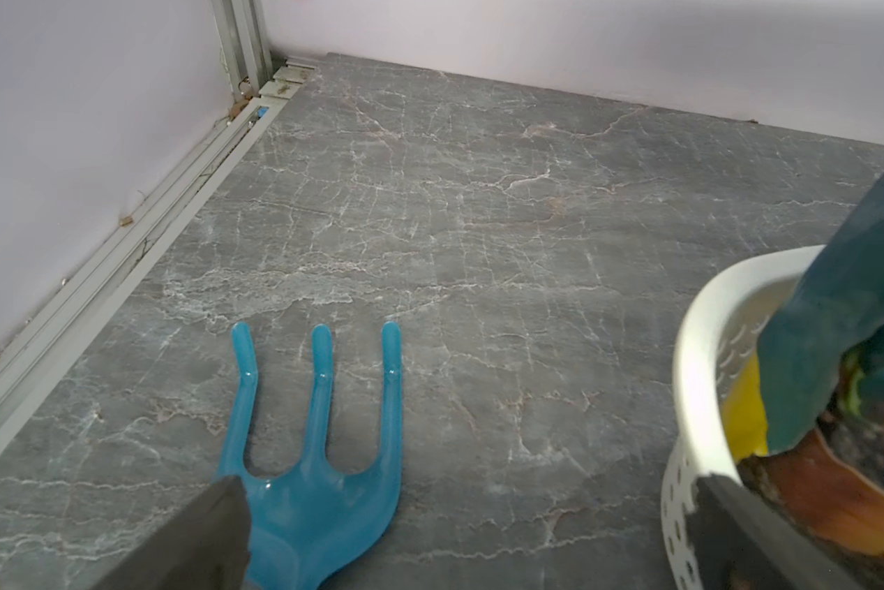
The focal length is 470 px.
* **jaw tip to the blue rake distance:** 0.108 m
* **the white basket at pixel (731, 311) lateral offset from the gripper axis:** 0.087 m to the right
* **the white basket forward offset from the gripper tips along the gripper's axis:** 0.064 m
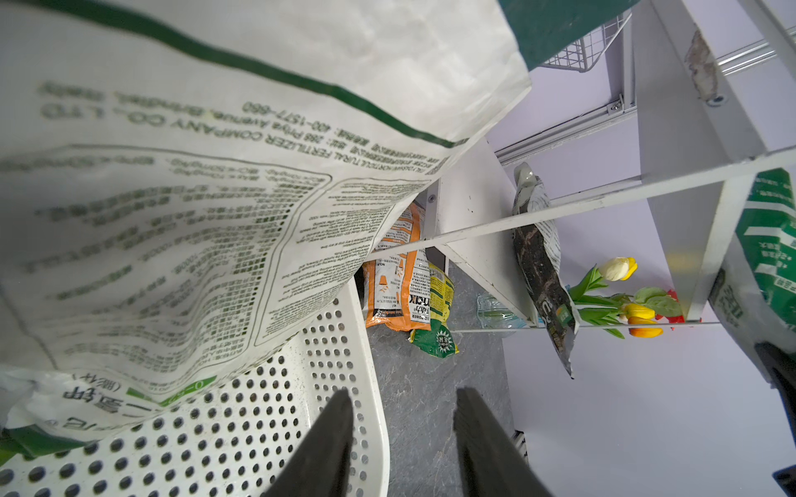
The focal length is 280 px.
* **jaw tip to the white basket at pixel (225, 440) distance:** 0.223 m
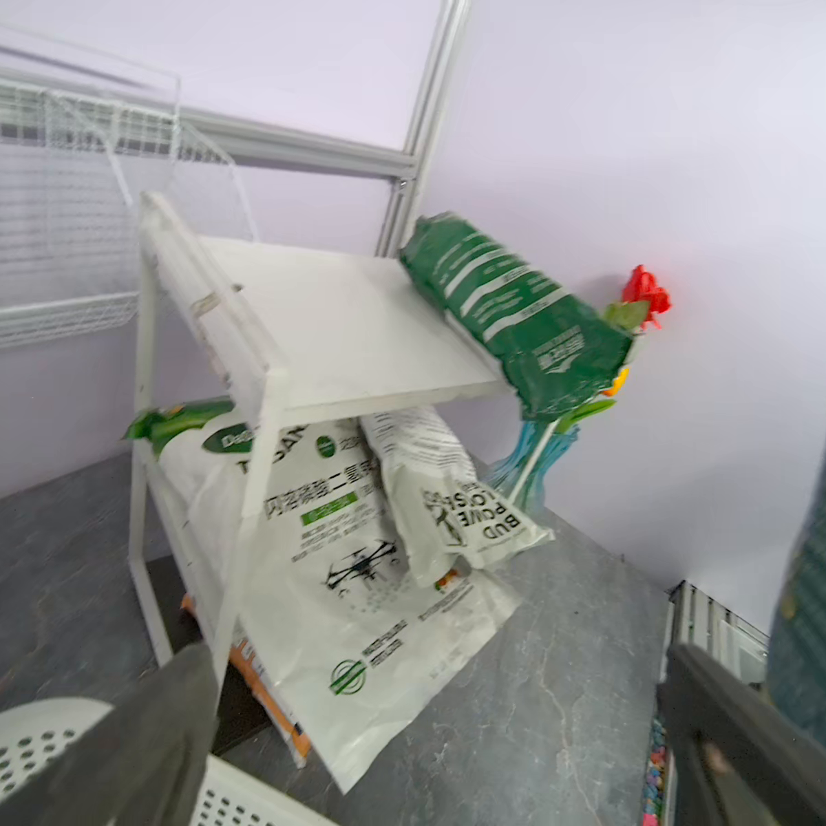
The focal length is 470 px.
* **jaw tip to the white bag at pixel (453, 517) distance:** 0.313 m
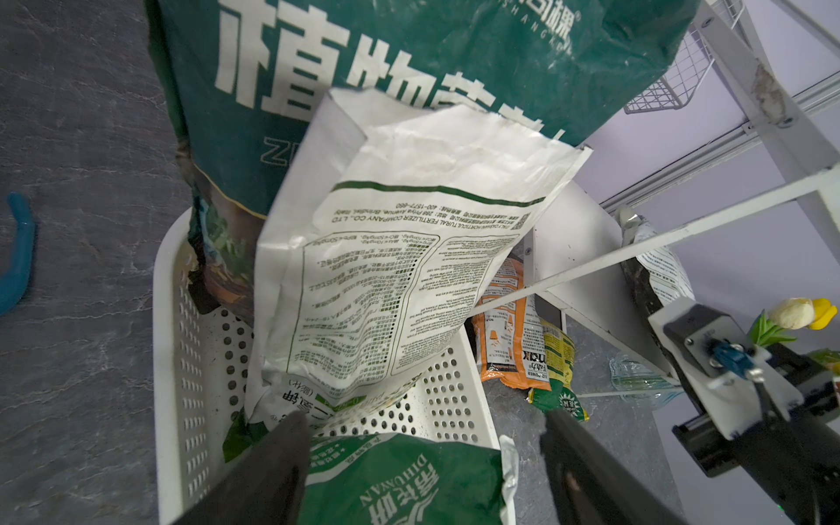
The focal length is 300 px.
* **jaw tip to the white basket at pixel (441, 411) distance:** 0.257 m
